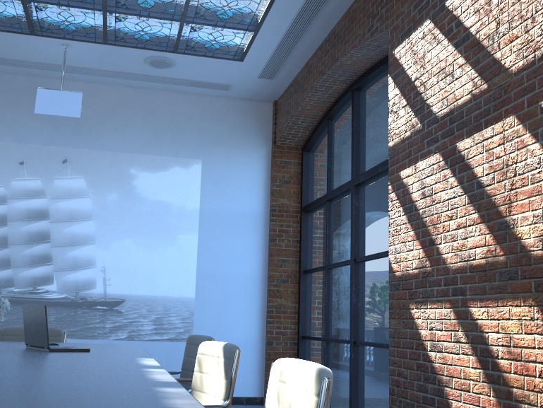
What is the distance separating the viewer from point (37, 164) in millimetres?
7702

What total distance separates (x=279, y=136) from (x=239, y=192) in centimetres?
91

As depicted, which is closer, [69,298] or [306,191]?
[69,298]

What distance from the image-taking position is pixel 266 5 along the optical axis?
6.02 meters

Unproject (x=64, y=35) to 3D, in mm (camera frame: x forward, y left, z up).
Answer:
(6738, 2240, 1827)

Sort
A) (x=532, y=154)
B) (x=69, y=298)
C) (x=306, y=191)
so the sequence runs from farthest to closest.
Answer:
1. (x=306, y=191)
2. (x=69, y=298)
3. (x=532, y=154)

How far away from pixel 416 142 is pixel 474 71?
0.76 metres

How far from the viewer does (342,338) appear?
22.1 feet

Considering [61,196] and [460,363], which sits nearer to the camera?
[460,363]

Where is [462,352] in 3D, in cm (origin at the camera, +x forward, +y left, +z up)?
(359, -109, -85)

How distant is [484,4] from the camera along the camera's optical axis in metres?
3.66

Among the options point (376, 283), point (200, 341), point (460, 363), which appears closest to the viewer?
point (460, 363)

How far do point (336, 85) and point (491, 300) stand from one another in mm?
3982

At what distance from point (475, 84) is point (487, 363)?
1.58 m

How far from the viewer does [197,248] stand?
802 cm

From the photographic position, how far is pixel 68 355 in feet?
11.5

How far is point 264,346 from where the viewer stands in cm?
802

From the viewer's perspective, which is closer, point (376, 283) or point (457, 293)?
point (457, 293)

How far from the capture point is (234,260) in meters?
8.12

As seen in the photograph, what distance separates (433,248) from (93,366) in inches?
88.7

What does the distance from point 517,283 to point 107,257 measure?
5.62 m

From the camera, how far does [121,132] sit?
316 inches

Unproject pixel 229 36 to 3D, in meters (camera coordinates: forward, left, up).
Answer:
(6.69, 0.45, 1.78)
